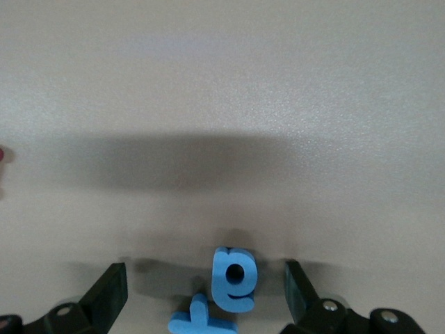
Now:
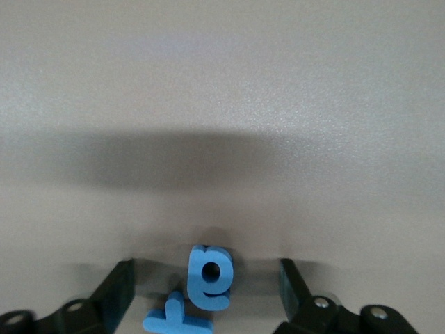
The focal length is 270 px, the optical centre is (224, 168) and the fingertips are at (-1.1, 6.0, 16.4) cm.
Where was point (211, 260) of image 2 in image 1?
[234, 262]
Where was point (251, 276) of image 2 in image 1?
[274, 277]
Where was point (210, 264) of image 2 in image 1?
[234, 266]
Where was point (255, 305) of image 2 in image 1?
[279, 306]
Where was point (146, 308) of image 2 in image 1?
[170, 310]
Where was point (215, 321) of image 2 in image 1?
[240, 323]
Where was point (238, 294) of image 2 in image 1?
[261, 296]
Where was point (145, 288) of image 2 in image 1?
[169, 290]
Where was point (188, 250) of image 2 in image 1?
[212, 252]
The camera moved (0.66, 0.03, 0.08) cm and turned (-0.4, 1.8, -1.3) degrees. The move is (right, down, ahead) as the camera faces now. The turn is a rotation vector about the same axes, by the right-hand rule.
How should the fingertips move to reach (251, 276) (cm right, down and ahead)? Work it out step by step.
Same point in image 1: (274, 277)
Lens distortion: small
Corrected for the turn = (274, 277) rotated by (0.4, -1.8, 1.3) degrees = (263, 275)
Shift in x = 263 − 251 = 12 px
Pixels from centre = 263 − 224 = 39 px
Depth = (focal length × move right − pixels from centre × move ahead) ÷ shift = (270 × 0.66 − 39 × 0.08) ÷ 12 = (178.2 − 3.12) ÷ 12 = 175.08 ÷ 12 = 14.6 cm
Right of the camera = (x − centre x) × depth ÷ focal length = (251 − 224) × 14.6 ÷ 270 = 1.5 cm
Down from the camera = (y − centre y) × depth ÷ focal length = (276 − 168) × 14.6 ÷ 270 = 5.8 cm
Offset = (right, down, depth) − fingertips = (1.5, 5.8, 14.6) − (-1.1, 6.0, 16.4) = (2.6, -0.2, -1.8) cm
Would closing now pinch that exact spot? maybe
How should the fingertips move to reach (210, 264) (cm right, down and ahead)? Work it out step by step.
Same point in image 1: (234, 266)
Lens distortion: small
Corrected for the turn = (234, 266) rotated by (0.4, -1.8, 1.3) degrees = (223, 264)
Shift in x = 223 − 210 = 13 px
Pixels from centre = 223 − 224 = -1 px
Depth = (focal length × move right − pixels from centre × move ahead) ÷ shift = (270 × 0.66 − (-1) × 0.08) ÷ 13 = (178.2 − (-0.08)) ÷ 13 = 178.28 ÷ 13 = 13.7 cm
Right of the camera = (x − centre x) × depth ÷ focal length = (210 − 224) × 13.7 ÷ 270 = -0.7 cm
Down from the camera = (y − centre y) × depth ÷ focal length = (264 − 168) × 13.7 ÷ 270 = 4.9 cm
Offset = (right, down, depth) − fingertips = (-0.7, 4.9, 13.7) − (-1.1, 6.0, 16.4) = (0.4, -1.1, -2.7) cm
Would closing now pinch that exact spot? maybe
